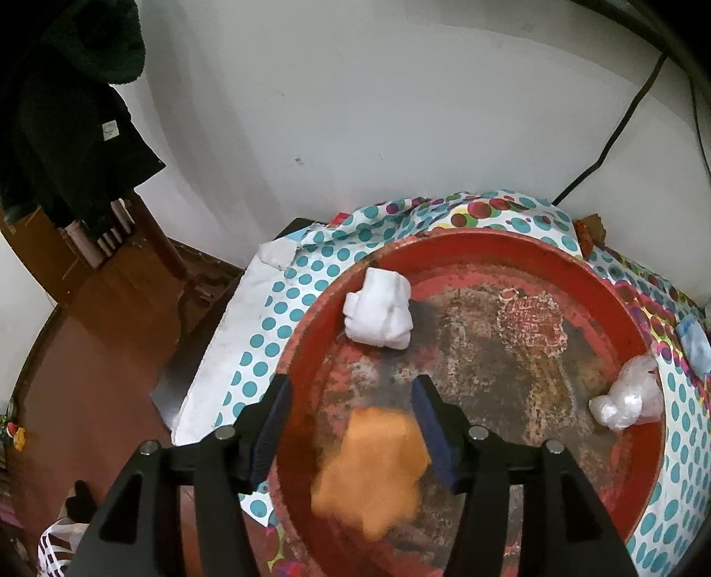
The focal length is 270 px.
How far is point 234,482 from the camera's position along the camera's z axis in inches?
2.37

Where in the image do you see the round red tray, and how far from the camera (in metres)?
(525,248), 0.222 metres

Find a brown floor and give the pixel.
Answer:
[89, 356]

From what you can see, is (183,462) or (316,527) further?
(316,527)

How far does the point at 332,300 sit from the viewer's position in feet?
0.672

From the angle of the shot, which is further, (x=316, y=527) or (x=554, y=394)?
(x=554, y=394)

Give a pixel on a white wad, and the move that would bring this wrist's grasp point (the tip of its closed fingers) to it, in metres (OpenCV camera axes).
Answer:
[380, 315], offset (0.020, -0.029, 0.051)

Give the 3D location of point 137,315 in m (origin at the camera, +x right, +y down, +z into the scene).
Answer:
(-1.206, 0.055, 1.197)

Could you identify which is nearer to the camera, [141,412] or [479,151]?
[479,151]

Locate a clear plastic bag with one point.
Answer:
(628, 397)

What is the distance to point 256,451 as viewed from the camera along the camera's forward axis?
0.072m

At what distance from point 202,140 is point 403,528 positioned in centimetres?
82.4

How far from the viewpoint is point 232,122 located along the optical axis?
45.4cm

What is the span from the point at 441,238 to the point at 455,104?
0.664ft

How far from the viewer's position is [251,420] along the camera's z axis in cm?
8.3

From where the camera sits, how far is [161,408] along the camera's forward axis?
354 millimetres

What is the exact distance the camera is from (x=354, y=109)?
1.089ft

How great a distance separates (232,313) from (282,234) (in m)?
0.213

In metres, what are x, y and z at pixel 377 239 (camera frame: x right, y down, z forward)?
(0.045, -0.114, 0.455)

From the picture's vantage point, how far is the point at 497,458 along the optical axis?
0.200ft
